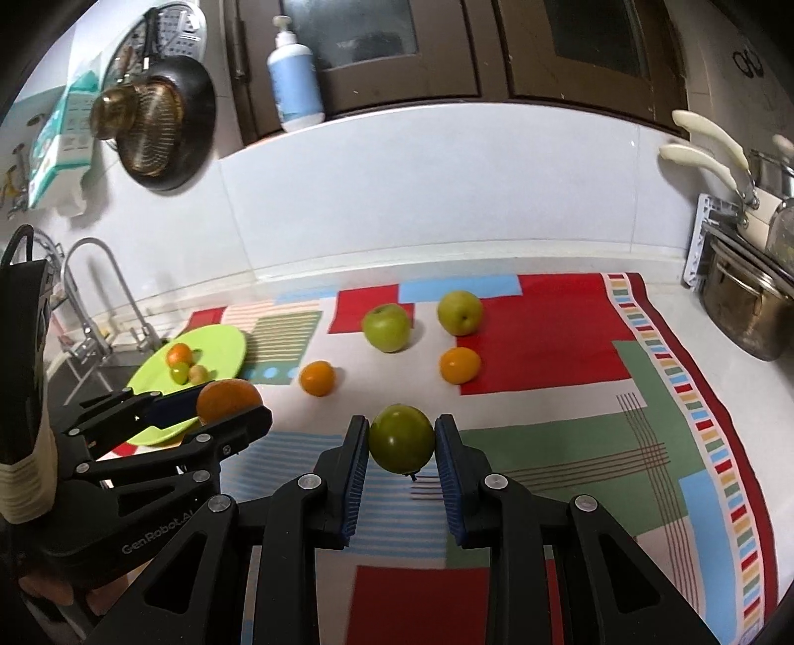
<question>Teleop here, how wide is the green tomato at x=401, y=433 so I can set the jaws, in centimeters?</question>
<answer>2.7 cm</answer>
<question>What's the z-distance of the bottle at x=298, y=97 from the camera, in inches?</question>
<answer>11.1 in</answer>
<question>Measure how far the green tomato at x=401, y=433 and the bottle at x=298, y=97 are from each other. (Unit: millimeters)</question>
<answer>408 mm</answer>
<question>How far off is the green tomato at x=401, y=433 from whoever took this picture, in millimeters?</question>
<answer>111 mm</answer>
